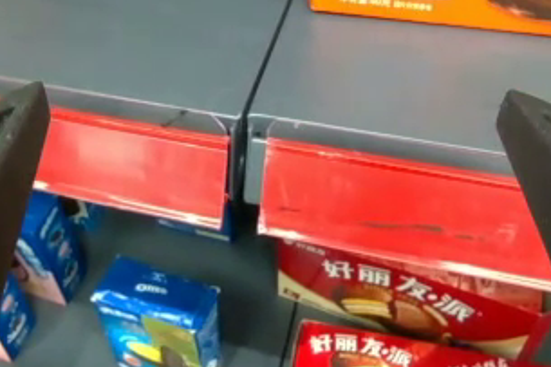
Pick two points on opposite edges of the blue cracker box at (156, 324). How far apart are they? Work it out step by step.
Physical size ≈ 11.2 cm
Edges: (98, 306), (218, 344)
Size in the image = √((218 - 98)² + (344 - 306)²) = 126 px
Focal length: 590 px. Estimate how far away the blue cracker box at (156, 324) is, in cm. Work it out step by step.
Depth = focal length × physical size / size in the image = 590 × 11.2 / 126 = 52.4 cm
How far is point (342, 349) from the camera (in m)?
0.486
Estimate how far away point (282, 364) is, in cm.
59.0
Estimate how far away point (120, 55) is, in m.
0.281
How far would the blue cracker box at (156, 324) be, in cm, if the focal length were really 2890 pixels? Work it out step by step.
Depth = focal length × physical size / size in the image = 2890 × 11.2 / 126 = 256.9 cm
